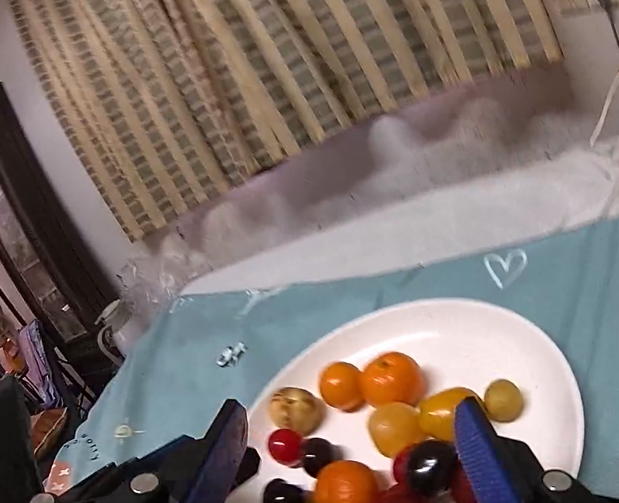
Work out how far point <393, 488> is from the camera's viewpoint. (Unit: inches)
Around 7.1 in
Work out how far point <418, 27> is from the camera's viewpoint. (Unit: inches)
Around 30.4 in
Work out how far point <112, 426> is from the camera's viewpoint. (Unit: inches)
Around 18.7 in
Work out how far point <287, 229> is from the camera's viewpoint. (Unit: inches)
Around 48.6 in
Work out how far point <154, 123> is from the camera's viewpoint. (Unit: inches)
Around 45.1 in
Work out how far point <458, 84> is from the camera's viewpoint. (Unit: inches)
Around 33.8 in
